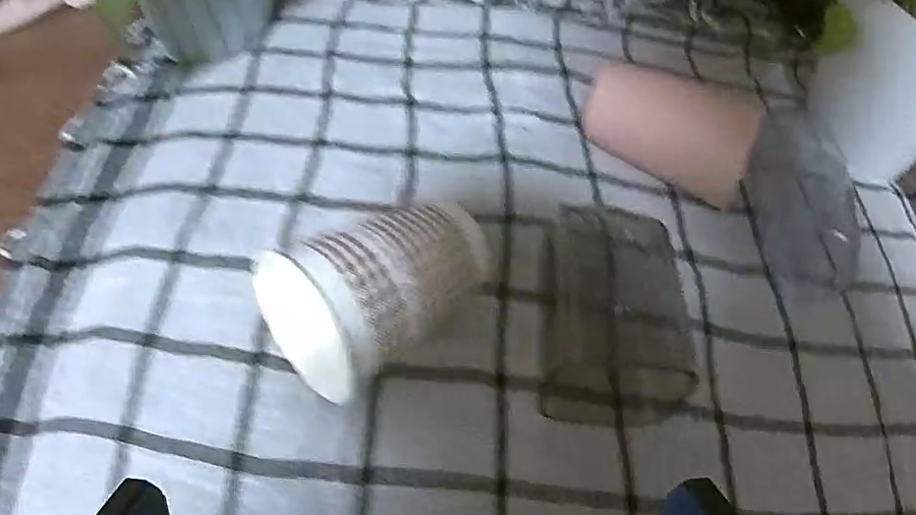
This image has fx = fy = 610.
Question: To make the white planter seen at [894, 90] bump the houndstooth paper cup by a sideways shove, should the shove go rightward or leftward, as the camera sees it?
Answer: Leftward.

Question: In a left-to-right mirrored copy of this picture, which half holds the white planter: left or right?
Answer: Left.

